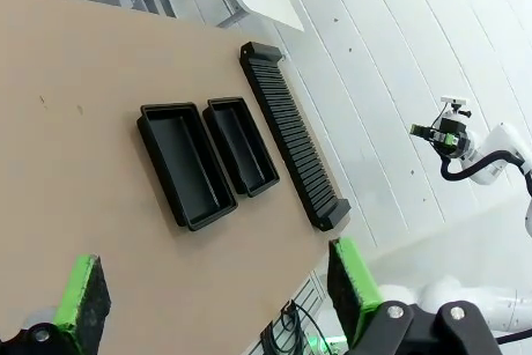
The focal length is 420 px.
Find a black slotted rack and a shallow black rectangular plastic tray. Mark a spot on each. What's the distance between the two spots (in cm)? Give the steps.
Black slotted rack: pixel (325, 208), depth ≈ 96.1 cm
Shallow black rectangular plastic tray: pixel (191, 177), depth ≈ 64.2 cm
Gap across the image ≈ 30.9 cm
Depth gap = 96.1 − 64.2 = 31.9 cm
Distance = √(gap across the image² + depth gap²) = √(30.9² + 31.9²) = 44.4 cm
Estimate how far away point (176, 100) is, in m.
0.70
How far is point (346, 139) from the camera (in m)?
2.03
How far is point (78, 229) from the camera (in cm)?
43.5
